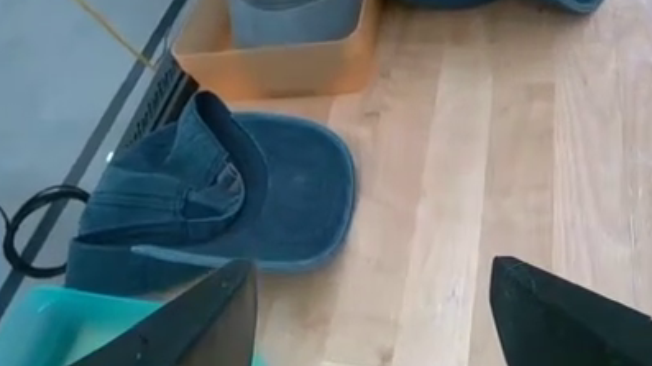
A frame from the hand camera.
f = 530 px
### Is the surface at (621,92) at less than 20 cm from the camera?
Nope

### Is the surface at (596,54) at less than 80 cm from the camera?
Yep

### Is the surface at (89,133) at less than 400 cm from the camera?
Yep

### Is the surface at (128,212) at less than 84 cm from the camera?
Yep

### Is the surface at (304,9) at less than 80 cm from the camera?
Yep

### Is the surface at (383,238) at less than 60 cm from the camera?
Yep

